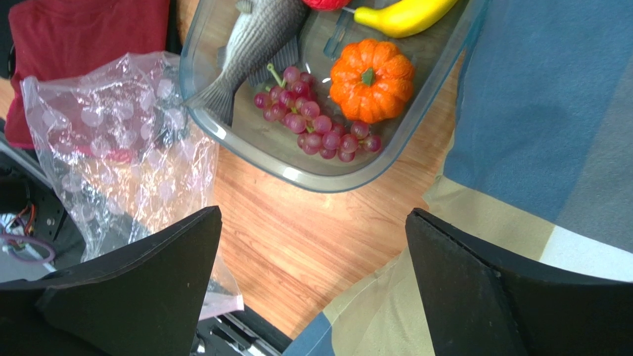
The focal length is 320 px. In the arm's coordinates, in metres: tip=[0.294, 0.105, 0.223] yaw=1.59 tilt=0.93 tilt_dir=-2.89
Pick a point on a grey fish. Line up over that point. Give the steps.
Grey fish: at (269, 22)
Spot straight below the gripper: (370, 195)
Offset right in the image ≈ -0.098 m
Offset up in the image ≈ 0.184 m
Image right, in the arm's axes = (cos(yaw), sin(yaw)) = (cos(1.59), sin(1.59)) = (-0.019, 1.000)
Image up, in the arm's axes = (-sin(yaw), cos(yaw)) = (-1.000, -0.019)
Move = offset right × image right + offset up × image up = -0.098 × (-0.019, 1.000) + 0.184 × (-1.000, -0.019) = (-0.182, -0.101) m
Goal = tip + move = (0.294, 0.105) + (-0.182, -0.101) = (0.112, 0.004) m
Length of the move = √((-0.182)² + (-0.101)²) = 0.208 m
Lined up before the move (within 0.02 m)? 0.208 ≥ 0.02, so no
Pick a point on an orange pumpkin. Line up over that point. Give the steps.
Orange pumpkin: at (372, 73)
Spot straight below the gripper: (370, 195)
Offset right in the image ≈ 0.011 m
Offset up in the image ≈ 0.113 m
Image right, in the arm's axes = (cos(yaw), sin(yaw)) = (cos(1.59), sin(1.59)) = (-0.019, 1.000)
Image up, in the arm's axes = (-sin(yaw), cos(yaw)) = (-1.000, -0.019)
Move = offset right × image right + offset up × image up = 0.011 × (-0.019, 1.000) + 0.113 × (-1.000, -0.019) = (-0.113, 0.009) m
Goal = tip + move = (0.294, 0.105) + (-0.113, 0.009) = (0.181, 0.114) m
Length of the move = √((-0.113)² + 0.009²) = 0.113 m
Lined up before the move (within 0.02 m)? 0.113 ≥ 0.02, so no
